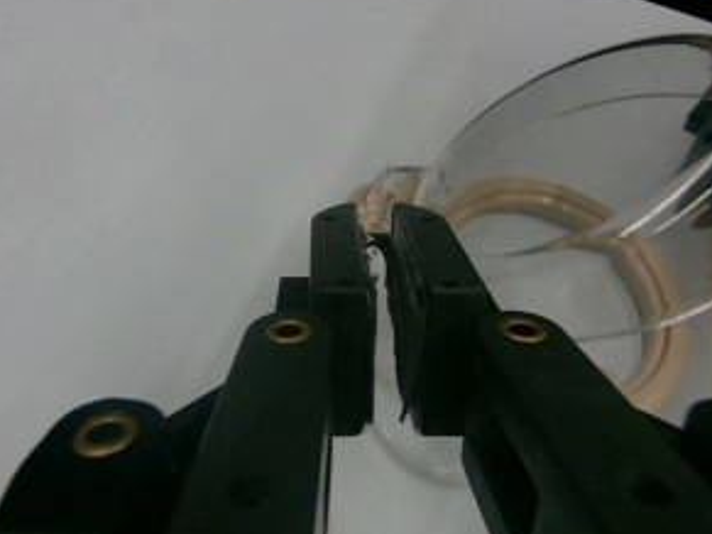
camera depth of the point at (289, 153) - 28.3 cm
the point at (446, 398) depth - 8.7 cm
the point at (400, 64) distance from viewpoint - 33.4 cm
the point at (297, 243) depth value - 25.5 cm
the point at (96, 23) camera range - 31.3 cm
